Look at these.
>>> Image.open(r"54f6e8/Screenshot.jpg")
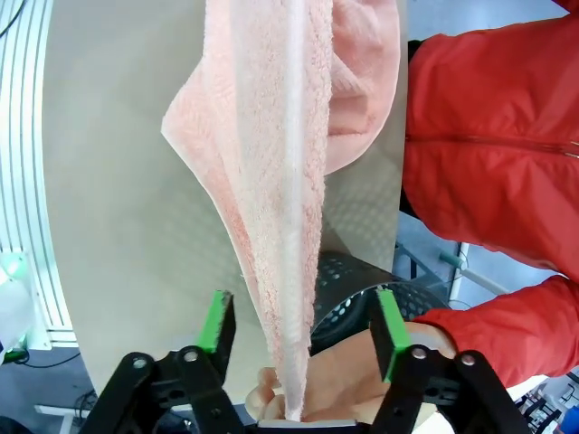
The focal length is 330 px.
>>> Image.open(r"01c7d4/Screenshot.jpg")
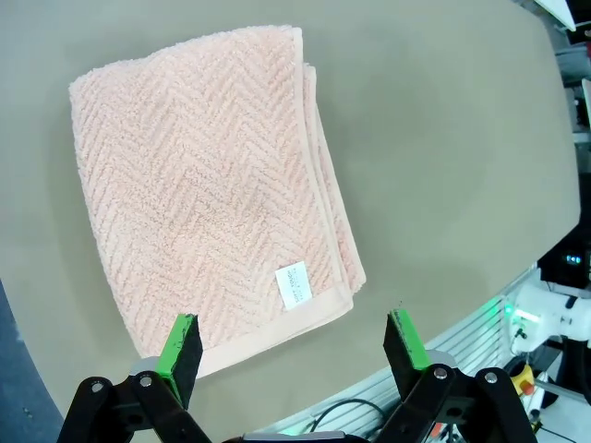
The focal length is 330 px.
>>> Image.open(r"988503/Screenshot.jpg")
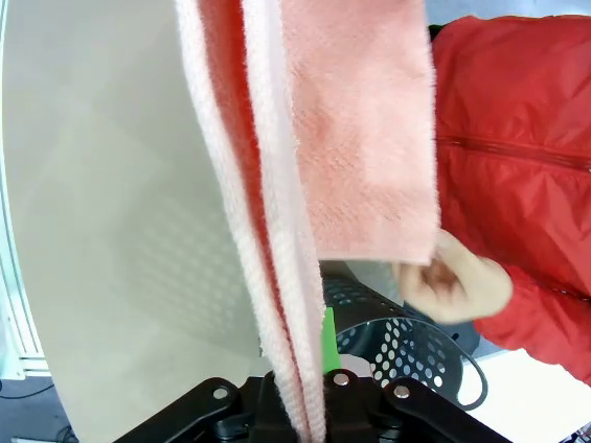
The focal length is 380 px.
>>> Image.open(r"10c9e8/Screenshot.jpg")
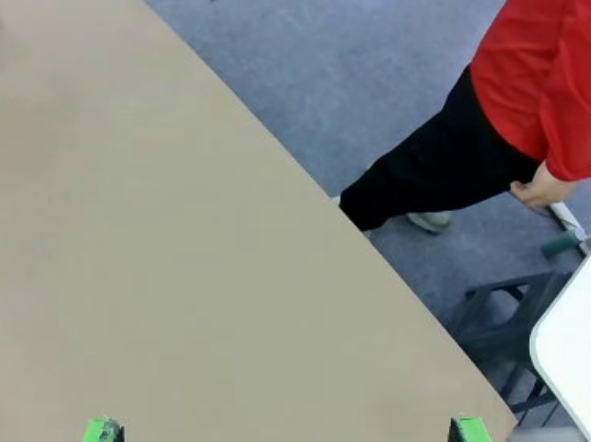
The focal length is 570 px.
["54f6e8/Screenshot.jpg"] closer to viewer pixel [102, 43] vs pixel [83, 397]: Pixel [102, 43]
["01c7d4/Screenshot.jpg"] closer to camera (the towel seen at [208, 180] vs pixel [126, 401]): Pixel [126, 401]
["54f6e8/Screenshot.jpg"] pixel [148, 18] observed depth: 38 cm
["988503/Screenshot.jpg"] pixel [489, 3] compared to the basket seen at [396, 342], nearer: The basket seen at [396, 342]
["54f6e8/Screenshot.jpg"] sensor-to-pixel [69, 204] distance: 42 cm
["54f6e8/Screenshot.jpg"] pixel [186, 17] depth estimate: 40 cm
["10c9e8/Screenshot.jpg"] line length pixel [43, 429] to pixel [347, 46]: 175 cm
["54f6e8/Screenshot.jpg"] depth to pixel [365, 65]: 48 cm
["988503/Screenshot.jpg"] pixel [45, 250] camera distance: 45 cm
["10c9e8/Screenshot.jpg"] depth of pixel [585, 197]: 213 cm
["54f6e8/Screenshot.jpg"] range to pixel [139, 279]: 48 cm
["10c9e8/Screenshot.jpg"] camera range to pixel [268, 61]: 189 cm
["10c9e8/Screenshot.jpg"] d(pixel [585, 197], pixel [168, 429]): 205 cm
